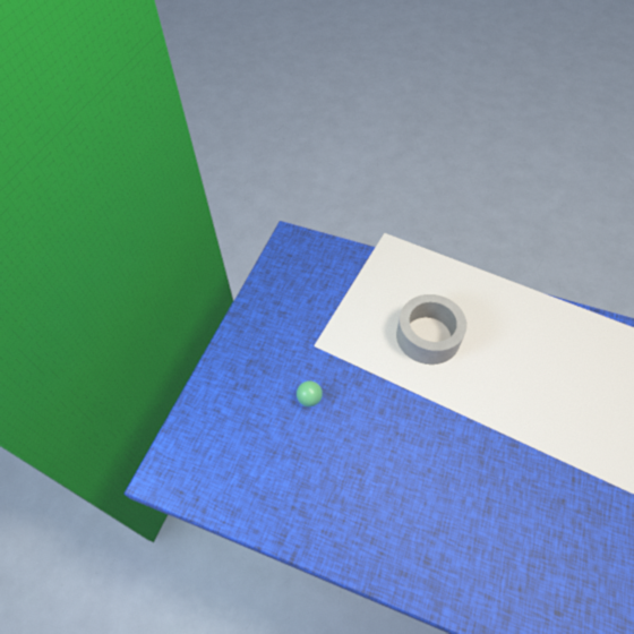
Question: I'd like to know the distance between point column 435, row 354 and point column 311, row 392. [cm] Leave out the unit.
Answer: 20.4

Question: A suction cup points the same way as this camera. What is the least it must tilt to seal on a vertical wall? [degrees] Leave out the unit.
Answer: 57

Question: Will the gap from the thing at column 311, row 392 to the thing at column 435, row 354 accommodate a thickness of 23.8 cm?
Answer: no

